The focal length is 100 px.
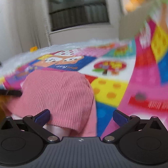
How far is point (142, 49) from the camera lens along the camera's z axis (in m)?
0.343

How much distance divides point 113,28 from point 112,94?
1.981 m

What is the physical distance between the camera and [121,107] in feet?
0.597

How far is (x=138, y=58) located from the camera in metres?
0.345

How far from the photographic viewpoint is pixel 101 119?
166 millimetres

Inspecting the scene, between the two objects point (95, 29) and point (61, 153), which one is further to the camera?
point (95, 29)

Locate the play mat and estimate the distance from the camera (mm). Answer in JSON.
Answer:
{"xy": [111, 90], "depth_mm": 231}

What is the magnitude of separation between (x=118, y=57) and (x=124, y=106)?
0.321 m

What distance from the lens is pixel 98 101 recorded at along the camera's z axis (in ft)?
0.676

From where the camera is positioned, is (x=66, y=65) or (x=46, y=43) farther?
(x=46, y=43)

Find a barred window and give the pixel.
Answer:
[78,14]

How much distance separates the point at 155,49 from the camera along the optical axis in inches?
9.72

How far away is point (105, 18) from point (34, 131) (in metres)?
2.289

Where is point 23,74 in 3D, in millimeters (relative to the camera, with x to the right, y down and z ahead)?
(-309, -53, 425)

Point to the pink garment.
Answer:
(59,93)

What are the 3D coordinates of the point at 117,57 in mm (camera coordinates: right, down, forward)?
(168, -134, 447)

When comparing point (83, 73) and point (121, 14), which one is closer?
point (83, 73)

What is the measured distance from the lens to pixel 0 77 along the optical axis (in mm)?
505

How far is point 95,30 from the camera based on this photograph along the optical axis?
1.815m

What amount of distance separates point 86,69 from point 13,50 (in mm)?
1995
